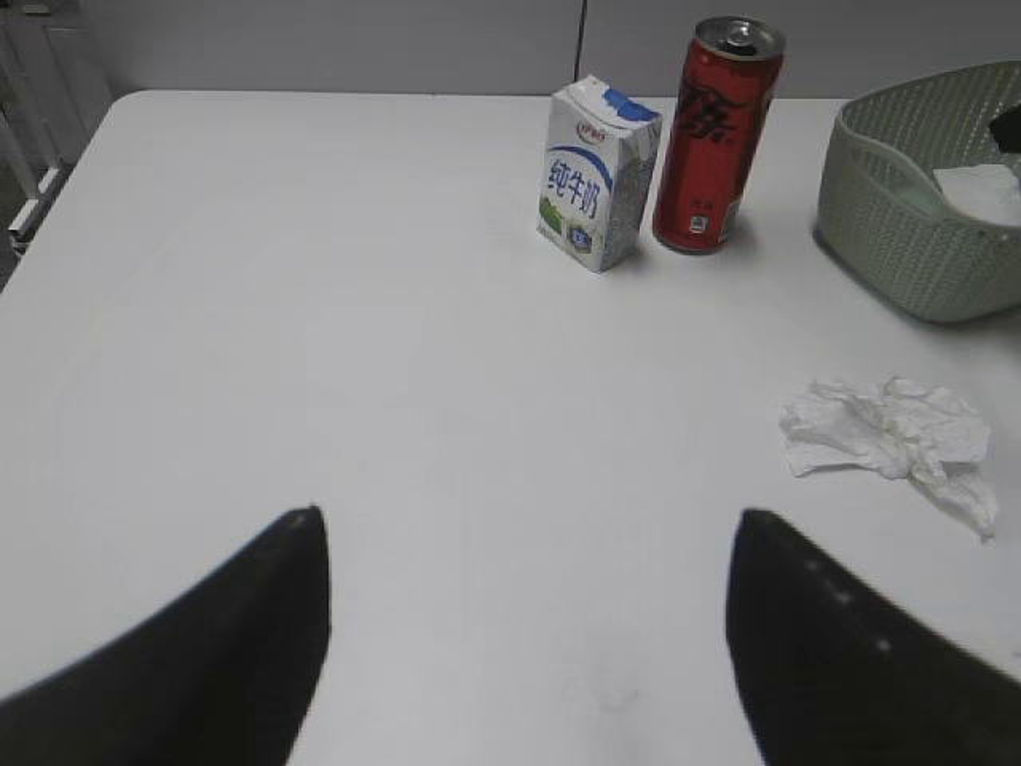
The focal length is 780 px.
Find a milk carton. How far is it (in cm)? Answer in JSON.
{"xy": [603, 136], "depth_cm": 44.6}
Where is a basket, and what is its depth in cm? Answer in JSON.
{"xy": [945, 264], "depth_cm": 45.4}
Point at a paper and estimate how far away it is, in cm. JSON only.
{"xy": [898, 430], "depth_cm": 42.2}
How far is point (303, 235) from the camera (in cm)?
53.2
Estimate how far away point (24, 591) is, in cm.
34.6
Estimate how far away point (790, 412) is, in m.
0.435
